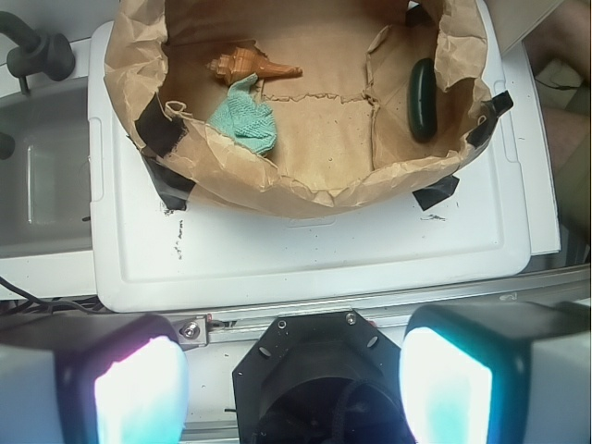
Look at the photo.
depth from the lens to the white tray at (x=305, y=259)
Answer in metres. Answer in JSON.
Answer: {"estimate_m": 0.282}
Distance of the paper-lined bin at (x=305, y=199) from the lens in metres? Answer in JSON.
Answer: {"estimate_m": 0.160}
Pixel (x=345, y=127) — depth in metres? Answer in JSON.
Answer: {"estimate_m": 0.289}
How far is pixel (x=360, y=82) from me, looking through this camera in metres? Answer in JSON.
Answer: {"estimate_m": 0.290}
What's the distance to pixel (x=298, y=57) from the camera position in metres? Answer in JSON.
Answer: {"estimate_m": 0.293}
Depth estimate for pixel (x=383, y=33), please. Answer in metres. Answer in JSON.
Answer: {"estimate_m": 0.275}
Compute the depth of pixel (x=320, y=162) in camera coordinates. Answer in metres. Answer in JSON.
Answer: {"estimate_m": 0.287}
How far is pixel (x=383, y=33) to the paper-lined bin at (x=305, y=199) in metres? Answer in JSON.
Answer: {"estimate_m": 0.219}
